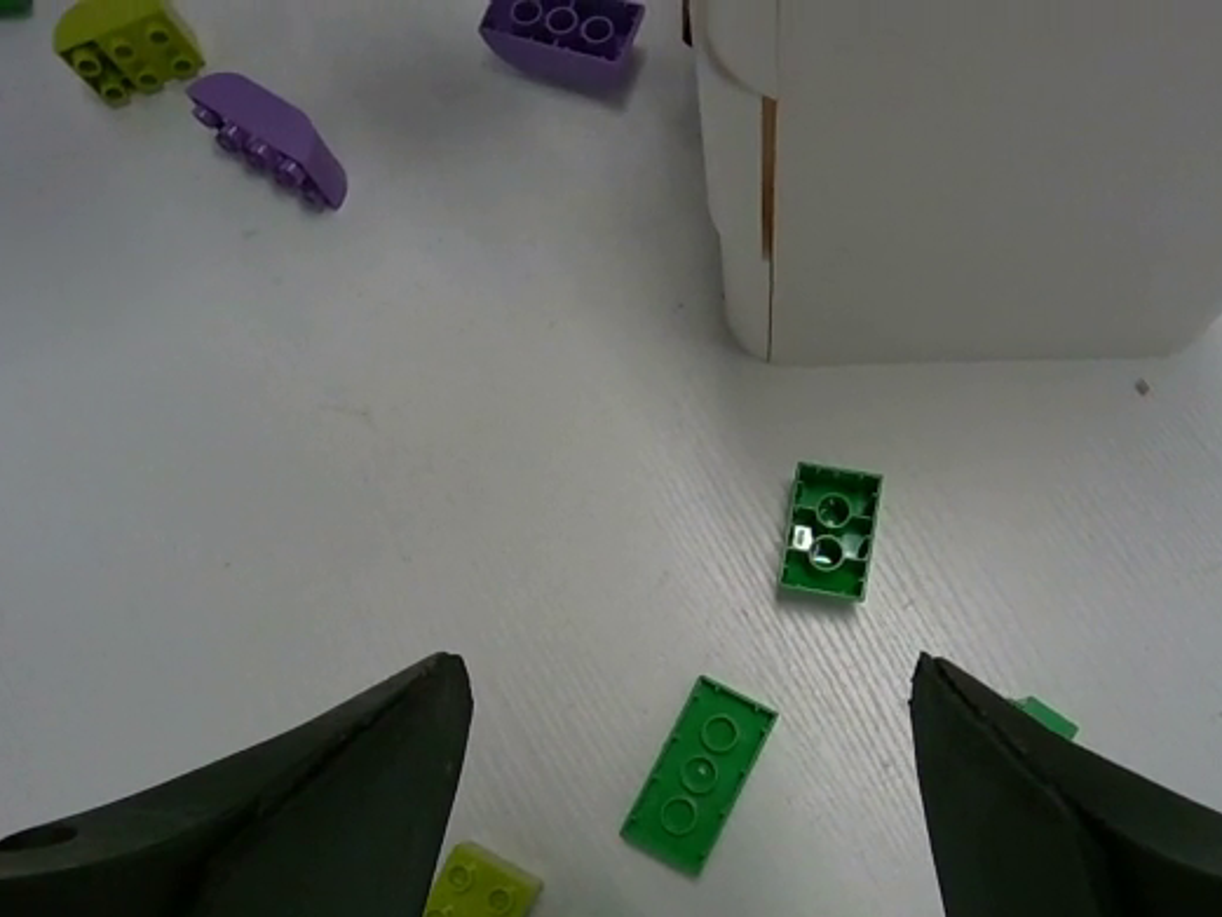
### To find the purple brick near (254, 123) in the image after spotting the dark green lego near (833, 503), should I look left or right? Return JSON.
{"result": "left"}

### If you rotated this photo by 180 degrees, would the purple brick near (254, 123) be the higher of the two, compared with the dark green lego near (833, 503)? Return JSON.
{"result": "no"}

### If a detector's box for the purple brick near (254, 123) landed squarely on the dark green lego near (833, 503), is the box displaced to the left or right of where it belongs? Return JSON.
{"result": "right"}

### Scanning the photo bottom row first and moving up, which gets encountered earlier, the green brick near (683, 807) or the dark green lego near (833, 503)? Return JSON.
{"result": "the green brick"}

